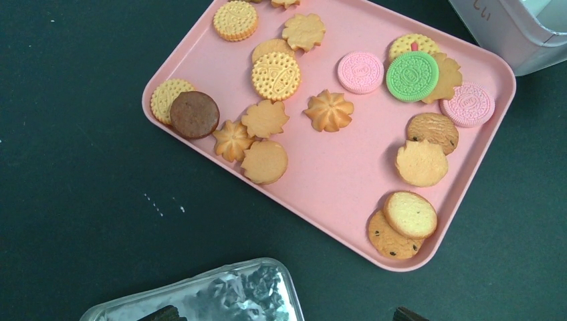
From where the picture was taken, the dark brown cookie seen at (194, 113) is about 26.4 centimeters away.
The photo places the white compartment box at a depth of 23.8 centimeters.
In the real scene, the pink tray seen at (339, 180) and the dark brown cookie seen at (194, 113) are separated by 14.4 centimeters, point to point.
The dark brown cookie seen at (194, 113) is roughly 4.3 centimeters across.
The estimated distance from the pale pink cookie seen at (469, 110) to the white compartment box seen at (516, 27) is 7.3 centimeters.
